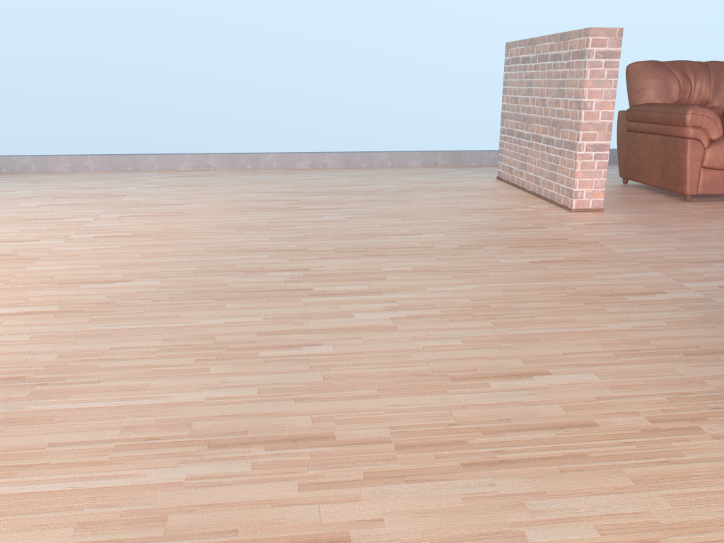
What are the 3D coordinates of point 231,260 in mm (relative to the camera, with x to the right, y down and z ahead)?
(-578, -49, 2778)

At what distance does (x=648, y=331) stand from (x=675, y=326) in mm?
115

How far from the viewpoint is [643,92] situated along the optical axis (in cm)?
459

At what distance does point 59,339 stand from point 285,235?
1.46 m

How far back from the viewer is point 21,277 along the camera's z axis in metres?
2.53

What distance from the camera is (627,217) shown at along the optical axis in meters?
3.69

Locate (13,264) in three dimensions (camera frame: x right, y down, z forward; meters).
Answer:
(-1.51, -0.03, 2.71)

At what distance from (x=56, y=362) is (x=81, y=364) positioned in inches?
3.0

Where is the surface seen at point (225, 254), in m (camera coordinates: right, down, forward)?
(-0.62, -0.08, 2.87)

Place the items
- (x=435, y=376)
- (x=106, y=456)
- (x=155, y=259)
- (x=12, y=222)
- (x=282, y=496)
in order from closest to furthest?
1. (x=282, y=496)
2. (x=106, y=456)
3. (x=435, y=376)
4. (x=155, y=259)
5. (x=12, y=222)

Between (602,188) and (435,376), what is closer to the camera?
(435,376)

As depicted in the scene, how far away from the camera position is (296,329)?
201 centimetres

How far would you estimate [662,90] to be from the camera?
456cm

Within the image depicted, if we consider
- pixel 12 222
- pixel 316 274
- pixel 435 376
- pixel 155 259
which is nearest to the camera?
pixel 435 376

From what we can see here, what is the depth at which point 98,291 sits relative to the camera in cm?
236

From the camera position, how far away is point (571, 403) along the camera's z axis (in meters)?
1.54

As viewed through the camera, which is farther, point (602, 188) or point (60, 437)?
point (602, 188)

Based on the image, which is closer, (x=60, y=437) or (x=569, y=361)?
(x=60, y=437)

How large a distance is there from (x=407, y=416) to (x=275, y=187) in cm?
348

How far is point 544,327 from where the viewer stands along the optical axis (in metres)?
2.02

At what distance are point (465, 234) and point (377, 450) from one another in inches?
81.4

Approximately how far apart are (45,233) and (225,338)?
6.08 ft

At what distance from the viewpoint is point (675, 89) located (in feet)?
15.0
